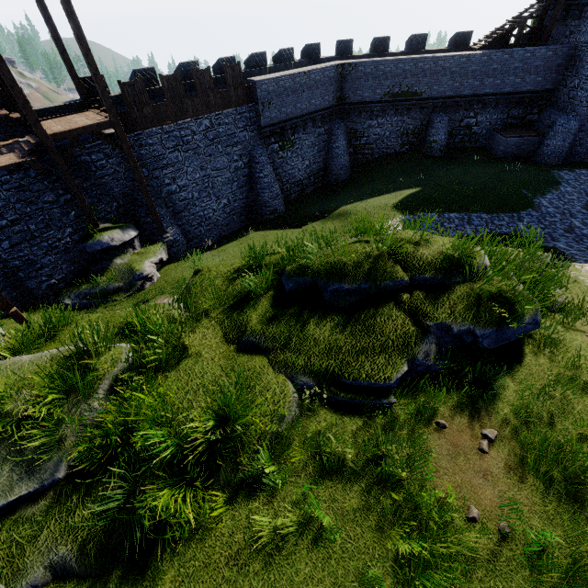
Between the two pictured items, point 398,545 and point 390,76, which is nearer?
point 398,545

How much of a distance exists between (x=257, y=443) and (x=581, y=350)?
20.3ft

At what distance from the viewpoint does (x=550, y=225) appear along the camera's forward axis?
1588cm

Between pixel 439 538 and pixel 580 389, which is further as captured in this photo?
pixel 580 389

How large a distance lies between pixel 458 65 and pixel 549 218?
1387 centimetres

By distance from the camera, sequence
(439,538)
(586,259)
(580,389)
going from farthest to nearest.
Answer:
(586,259) → (580,389) → (439,538)

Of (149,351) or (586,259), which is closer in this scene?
(149,351)

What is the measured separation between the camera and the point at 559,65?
70.9ft

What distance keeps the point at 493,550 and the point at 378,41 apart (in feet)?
105

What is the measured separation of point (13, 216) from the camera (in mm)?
12703

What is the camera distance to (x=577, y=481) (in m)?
4.26

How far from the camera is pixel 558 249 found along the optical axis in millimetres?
13078

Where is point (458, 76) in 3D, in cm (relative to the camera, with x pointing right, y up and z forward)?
(1246, 1642, 2222)

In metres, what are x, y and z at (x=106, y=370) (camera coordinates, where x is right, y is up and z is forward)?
(-3.07, -1.25, 4.80)

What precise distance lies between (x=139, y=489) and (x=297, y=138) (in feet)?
79.3

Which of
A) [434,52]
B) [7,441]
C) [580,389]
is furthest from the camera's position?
[434,52]

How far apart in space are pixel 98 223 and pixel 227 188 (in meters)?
8.64

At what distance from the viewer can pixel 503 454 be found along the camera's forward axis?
15.0 feet

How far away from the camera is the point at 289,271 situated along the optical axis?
20.7 ft

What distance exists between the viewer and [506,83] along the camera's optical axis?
883 inches

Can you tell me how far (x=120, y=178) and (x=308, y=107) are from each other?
14061 millimetres

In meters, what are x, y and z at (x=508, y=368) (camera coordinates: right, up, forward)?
(4.12, -1.44, 5.64)

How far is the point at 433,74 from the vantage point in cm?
2219
